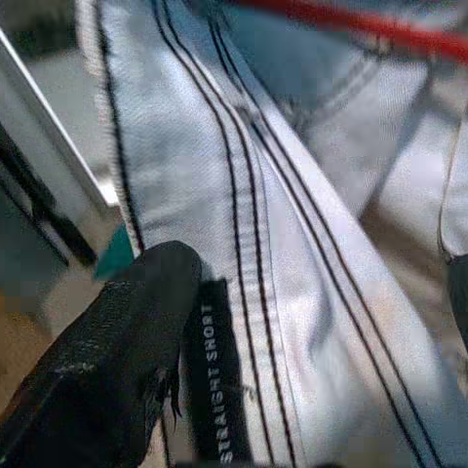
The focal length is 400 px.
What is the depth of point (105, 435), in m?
0.063
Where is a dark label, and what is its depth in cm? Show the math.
Pixel: (213, 368)
Edge pixels: (187, 376), (239, 369)
Size in the image = sqrt((239 - 187)^2 + (376 - 369)^2) = 52 px
Physical size ≈ 1.3 cm
Distance from the camera = focal length * physical size / size in the image = 400 * 1.3 / 52 = 10.0 cm
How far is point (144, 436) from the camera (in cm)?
7.0
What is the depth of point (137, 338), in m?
0.068
